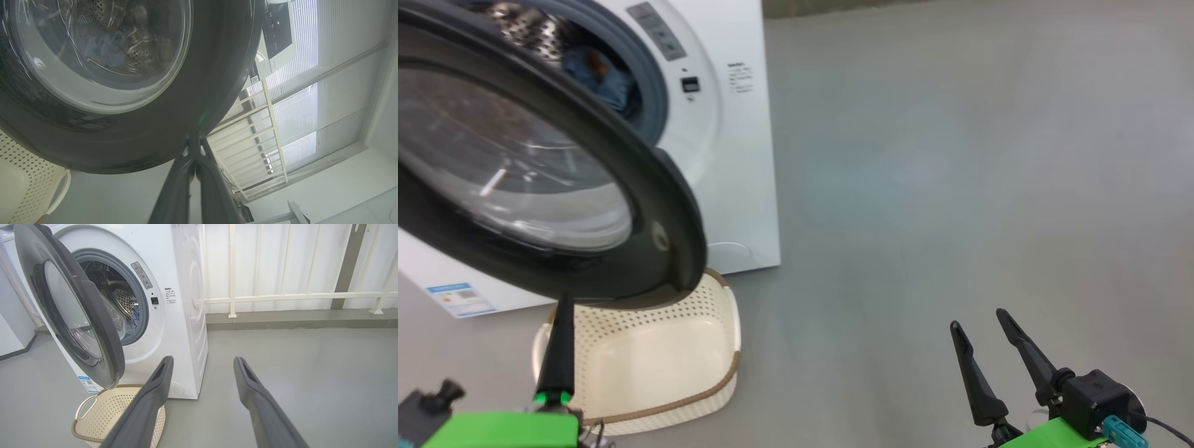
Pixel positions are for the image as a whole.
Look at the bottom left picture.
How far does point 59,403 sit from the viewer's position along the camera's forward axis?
73.1 cm

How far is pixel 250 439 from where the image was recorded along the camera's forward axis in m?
0.495

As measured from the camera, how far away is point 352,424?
48.4 cm

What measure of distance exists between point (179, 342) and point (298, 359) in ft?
2.309

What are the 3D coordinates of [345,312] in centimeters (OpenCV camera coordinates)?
(119.1, -18.6, 118.0)

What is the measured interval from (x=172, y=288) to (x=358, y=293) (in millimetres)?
1452

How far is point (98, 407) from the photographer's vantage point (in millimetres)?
565

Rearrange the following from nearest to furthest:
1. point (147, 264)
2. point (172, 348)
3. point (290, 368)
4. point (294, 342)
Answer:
1. point (147, 264)
2. point (172, 348)
3. point (290, 368)
4. point (294, 342)

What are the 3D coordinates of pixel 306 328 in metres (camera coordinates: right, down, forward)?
(0.839, -0.057, 1.163)

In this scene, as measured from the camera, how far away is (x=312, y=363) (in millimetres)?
787

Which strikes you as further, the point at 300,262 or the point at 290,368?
the point at 300,262

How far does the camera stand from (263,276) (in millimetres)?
1163

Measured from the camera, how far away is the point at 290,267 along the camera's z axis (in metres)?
1.110

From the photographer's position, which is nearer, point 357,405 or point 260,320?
point 357,405

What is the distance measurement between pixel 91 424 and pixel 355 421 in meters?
0.928

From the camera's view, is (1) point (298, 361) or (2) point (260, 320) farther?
(2) point (260, 320)

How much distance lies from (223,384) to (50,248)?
0.725 m

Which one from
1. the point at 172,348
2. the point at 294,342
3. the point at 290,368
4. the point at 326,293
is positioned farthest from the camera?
the point at 326,293

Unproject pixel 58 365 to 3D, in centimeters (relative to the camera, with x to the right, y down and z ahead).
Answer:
(-100.3, 21.5, 105.5)

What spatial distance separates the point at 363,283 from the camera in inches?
42.01

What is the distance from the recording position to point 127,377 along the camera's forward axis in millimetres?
635

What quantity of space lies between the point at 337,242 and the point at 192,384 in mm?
1358

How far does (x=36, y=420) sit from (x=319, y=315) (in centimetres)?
188.5
